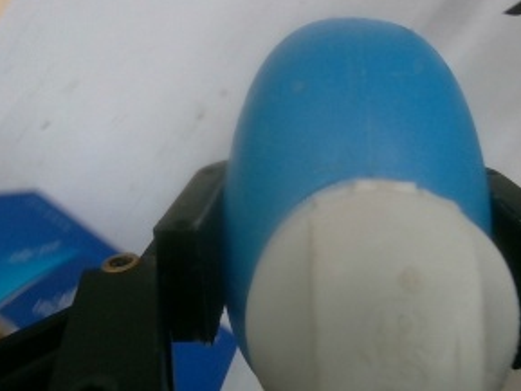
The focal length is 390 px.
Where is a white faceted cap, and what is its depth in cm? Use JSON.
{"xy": [381, 312], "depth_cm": 5.1}
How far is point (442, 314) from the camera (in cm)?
5.1
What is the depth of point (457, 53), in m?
0.365
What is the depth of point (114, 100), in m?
0.368
